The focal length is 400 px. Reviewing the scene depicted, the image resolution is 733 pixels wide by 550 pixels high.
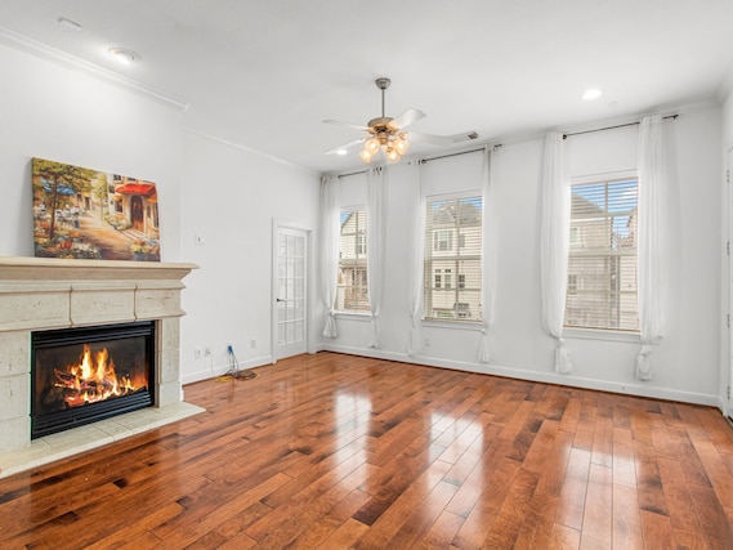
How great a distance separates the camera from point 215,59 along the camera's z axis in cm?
331

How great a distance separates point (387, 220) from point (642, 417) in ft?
13.2

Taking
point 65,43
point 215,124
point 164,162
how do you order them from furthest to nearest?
point 215,124 > point 164,162 > point 65,43

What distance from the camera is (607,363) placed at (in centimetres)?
473

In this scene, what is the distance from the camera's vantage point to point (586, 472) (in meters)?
2.81

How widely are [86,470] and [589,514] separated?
321cm

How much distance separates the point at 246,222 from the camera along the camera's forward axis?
219 inches

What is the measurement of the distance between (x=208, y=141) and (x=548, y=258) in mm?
4529

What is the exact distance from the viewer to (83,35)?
2.93 metres

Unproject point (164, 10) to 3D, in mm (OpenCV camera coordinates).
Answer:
(-1397, -1822, 2669)

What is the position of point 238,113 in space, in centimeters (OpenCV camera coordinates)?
(-145, -182, 441)

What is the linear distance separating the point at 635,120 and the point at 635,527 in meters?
4.20

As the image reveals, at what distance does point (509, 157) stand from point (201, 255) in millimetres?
4210

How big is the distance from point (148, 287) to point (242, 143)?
8.52 ft

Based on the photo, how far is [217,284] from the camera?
201 inches

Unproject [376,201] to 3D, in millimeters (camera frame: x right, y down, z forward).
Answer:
(156, -1182, 6363)

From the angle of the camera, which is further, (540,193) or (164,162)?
(540,193)

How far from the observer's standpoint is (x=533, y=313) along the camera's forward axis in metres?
5.15

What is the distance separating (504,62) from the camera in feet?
11.3

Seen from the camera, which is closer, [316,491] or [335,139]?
[316,491]

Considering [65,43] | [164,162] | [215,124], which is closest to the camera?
[65,43]

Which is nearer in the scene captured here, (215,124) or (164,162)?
(164,162)

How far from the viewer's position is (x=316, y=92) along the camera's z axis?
392 cm
